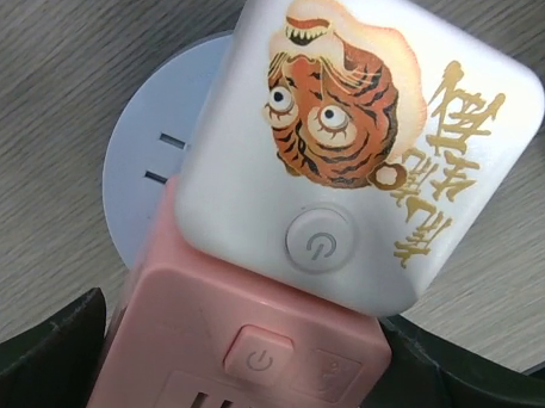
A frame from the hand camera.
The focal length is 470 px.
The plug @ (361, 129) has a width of 6 centimetres.
